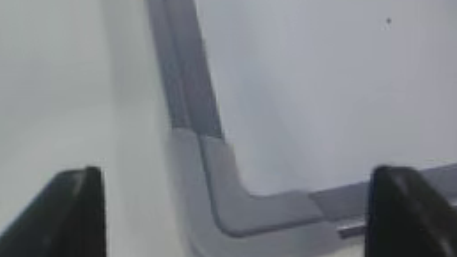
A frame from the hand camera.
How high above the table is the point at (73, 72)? Its height is 0.000 metres.
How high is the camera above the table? It's 0.297 metres up.
